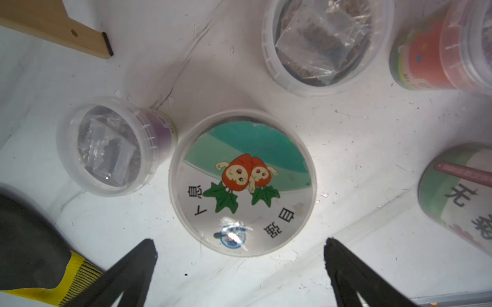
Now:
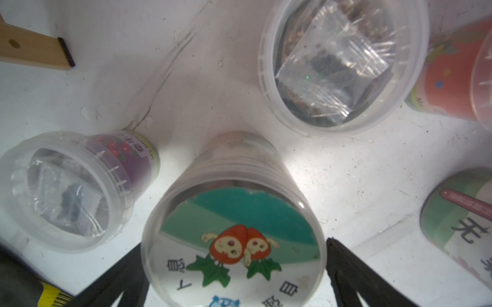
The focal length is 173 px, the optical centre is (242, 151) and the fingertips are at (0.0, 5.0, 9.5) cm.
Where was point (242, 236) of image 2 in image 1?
[248, 164]
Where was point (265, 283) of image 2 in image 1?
[266, 209]
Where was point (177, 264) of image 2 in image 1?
[196, 190]
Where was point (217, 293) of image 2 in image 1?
[227, 219]
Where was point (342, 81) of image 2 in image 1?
[329, 48]
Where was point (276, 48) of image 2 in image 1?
[275, 23]
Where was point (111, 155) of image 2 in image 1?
[144, 116]
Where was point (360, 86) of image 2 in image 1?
[343, 52]
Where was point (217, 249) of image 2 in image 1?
[228, 176]
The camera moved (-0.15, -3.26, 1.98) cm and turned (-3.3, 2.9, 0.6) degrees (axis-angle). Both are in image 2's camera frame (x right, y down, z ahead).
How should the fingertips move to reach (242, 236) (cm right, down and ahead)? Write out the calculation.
Same point in image 1: (248, 164)
Lens distortion: small
With the camera's turn undone = (248, 164) rotated by (3.3, -2.9, -0.6) degrees = (239, 154)
Disparity in y = 154 − 236 = -82 px
Pixels from centre = 154 − 151 = 3 px
Depth = (focal length × move down − pixels from centre × move ahead) ÷ disparity = (173 × (-3.26) − 3 × 1.98) ÷ (-82) = (-563.98 − 5.94) ÷ (-82) = -569.92 ÷ (-82) = 7.0 cm
Right of the camera ≈ 0.0 cm
Down from the camera ≈ 3.2 cm
From the fingertips = (right, down, depth) − fingertips = (0.0, 3.2, 7.0) − (0.0, 5.0, 9.5) = (0.0, -1.8, -2.5) cm
Is that point where the fingertips would close? no
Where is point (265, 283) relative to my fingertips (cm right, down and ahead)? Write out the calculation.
Same point in image 1: (266, 209)
Lens distortion: small
With the camera's turn undone = (266, 209) rotated by (3.3, -2.9, -0.6) degrees = (257, 198)
Disparity in y = 198 − 283 = -85 px
Pixels from centre = 198 − 151 = 47 px
Depth = (focal length × move down − pixels from centre × move ahead) ÷ disparity = (173 × (-3.26) − 47 × 1.98) ÷ (-85) = (-563.98 − 93.06) ÷ (-85) = -657.04 ÷ (-85) = 7.7 cm
Right of the camera ≈ 1.0 cm
Down from the camera ≈ 5.5 cm
From the fingertips = (right, down, depth) − fingertips = (1.0, 5.5, 7.7) − (0.0, 5.0, 9.5) = (1.0, 0.5, -1.8) cm
Is that point where the fingertips would close? yes
